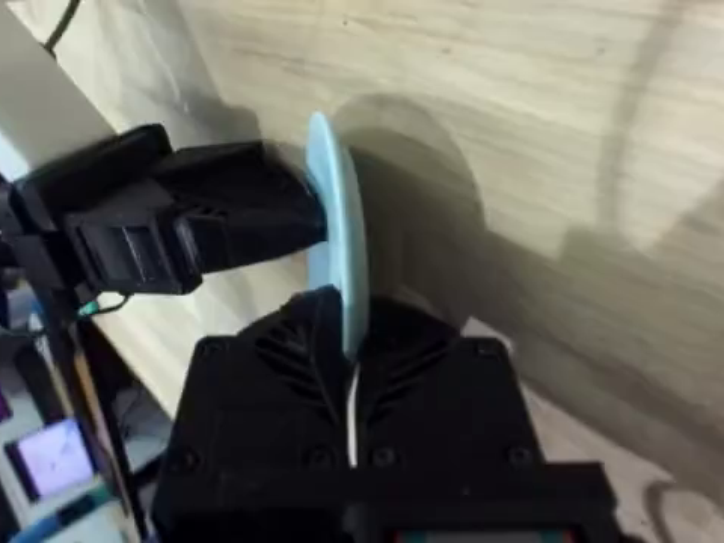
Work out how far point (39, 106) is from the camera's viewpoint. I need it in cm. Close to 24.9 cm.
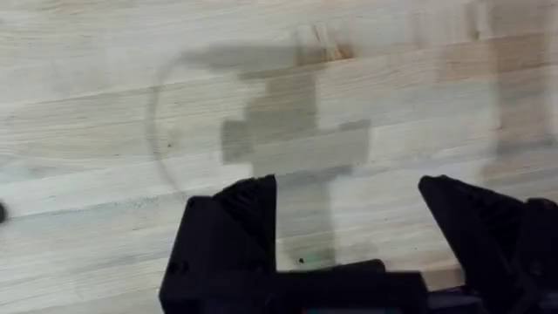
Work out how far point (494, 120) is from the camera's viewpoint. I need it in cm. Close to 43.5 cm.
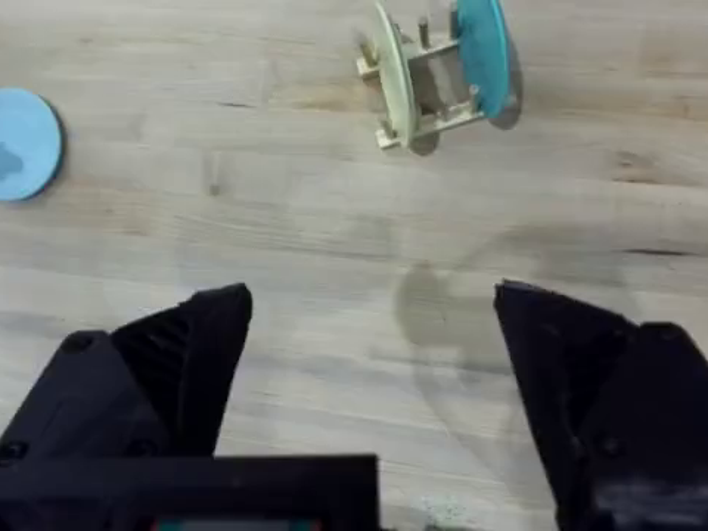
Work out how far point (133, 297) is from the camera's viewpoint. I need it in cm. Close to 54.4 cm.
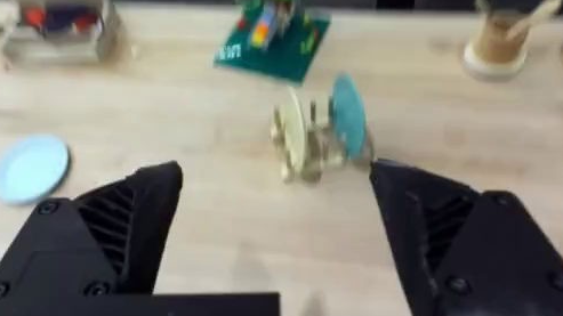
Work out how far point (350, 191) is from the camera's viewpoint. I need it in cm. Close to 56.7 cm.
